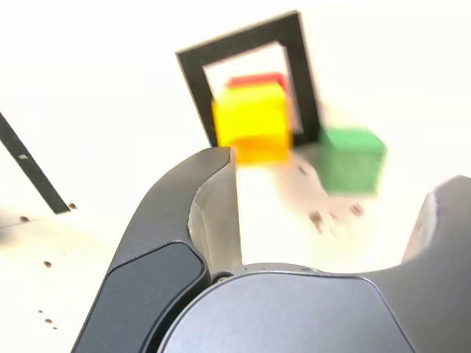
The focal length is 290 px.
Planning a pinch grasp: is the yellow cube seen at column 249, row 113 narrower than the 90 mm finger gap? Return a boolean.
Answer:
true
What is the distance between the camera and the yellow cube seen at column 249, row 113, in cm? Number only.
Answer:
15.7
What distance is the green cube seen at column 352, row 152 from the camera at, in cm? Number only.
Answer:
21.2
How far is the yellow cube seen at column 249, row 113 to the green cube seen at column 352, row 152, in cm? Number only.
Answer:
9.8
